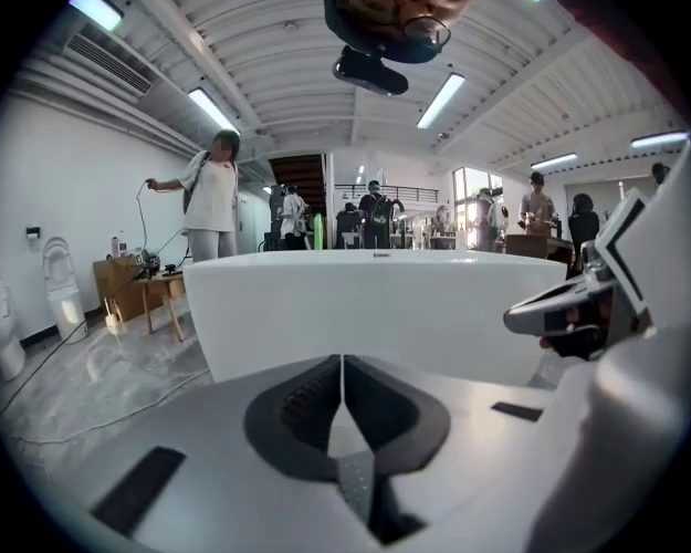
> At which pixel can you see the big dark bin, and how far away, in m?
not in view
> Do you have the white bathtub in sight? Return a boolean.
true
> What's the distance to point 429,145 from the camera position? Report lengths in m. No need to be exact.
2.9
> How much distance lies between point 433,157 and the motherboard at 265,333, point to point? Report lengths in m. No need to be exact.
no motherboard in view
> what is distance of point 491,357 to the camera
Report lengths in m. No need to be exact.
0.4
